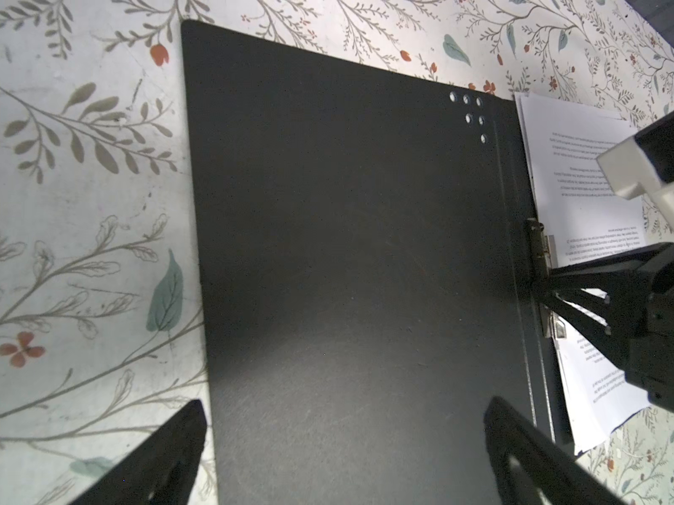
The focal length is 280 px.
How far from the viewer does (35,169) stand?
0.121m

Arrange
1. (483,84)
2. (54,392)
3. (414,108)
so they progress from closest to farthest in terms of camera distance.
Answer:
1. (54,392)
2. (414,108)
3. (483,84)

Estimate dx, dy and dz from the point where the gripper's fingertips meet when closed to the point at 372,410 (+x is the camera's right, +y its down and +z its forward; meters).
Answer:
(0.020, 0.038, 0.076)

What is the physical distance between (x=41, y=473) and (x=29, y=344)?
47 mm

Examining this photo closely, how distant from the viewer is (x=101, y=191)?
12.9 centimetres

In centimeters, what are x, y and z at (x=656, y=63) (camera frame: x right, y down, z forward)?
(48.5, -26.8, 41.6)

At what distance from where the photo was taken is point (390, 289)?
7.24 inches

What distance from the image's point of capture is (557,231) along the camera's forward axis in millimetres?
261

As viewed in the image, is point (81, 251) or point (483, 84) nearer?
point (81, 251)

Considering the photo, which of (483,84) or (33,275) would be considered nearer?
(33,275)

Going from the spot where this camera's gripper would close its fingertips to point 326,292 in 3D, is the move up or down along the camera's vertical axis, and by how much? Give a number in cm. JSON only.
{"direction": "up", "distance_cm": 2.9}

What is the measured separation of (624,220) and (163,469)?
464 millimetres

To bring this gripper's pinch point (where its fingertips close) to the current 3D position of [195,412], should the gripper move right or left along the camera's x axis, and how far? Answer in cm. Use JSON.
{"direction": "left", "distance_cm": 4.6}

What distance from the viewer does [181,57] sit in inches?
5.81

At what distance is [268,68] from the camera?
0.165 m

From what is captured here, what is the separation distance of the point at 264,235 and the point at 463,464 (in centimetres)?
19.7

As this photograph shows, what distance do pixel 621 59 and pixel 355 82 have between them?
43.2 cm

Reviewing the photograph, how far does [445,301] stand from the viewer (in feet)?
0.662

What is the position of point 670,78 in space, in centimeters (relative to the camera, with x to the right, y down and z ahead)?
(53.1, -26.0, 43.5)

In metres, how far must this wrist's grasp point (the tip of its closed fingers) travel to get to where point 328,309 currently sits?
0.075

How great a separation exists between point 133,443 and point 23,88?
0.147 m

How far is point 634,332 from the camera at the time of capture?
166 mm

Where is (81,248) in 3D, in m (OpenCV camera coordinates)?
(-0.109, -0.002, 0.124)

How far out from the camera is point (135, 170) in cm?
13.5

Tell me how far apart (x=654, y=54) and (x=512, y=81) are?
1.239 feet

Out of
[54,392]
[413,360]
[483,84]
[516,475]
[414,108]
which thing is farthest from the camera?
[483,84]
